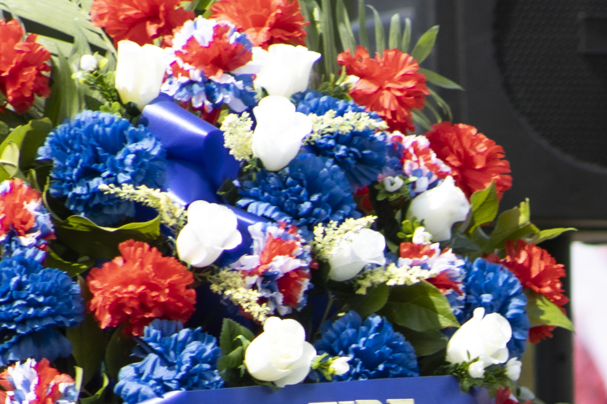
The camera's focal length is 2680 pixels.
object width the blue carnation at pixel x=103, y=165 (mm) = 85
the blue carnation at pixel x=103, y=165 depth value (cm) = 174.4
